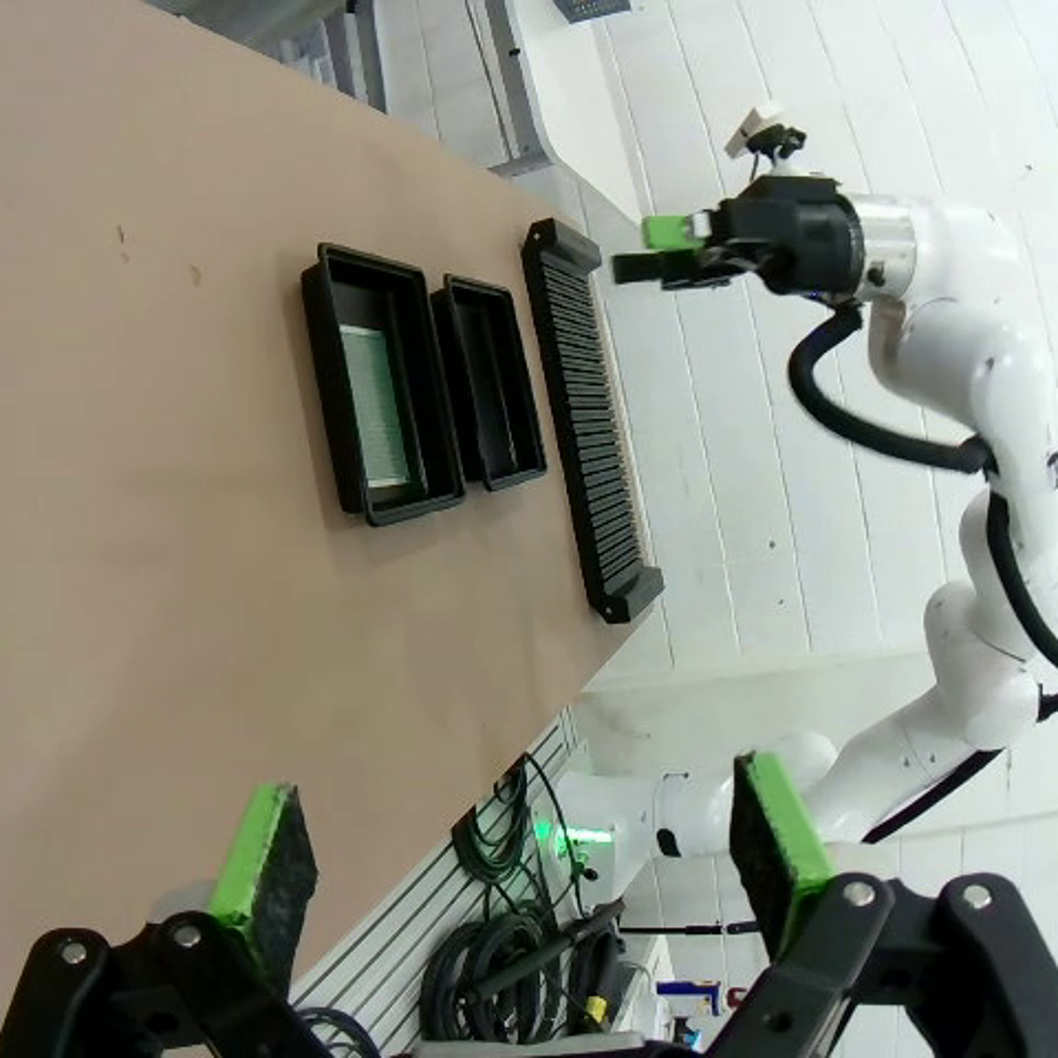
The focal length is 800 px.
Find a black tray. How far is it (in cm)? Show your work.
Pixel: (395, 461)
Edges: (356, 252), (407, 518)
Span in the image = √((407 − 356)² + (518 − 252)²) = 271 px
True span ≈ 18.9 cm
Distance = focal length × true span ÷ span in the image = 800 × 18.9 ÷ 271 = 55.8 cm
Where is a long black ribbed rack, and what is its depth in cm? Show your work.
Pixel: (620, 585)
Edges: (554, 220), (631, 619)
Span in the image = √((631 − 554)² + (619 − 220)²) = 406 px
True span ≈ 46.4 cm
Distance = focal length × true span ÷ span in the image = 800 × 46.4 ÷ 406 = 91.4 cm
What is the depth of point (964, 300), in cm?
54.3
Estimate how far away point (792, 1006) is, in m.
0.075
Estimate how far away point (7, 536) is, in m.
0.285
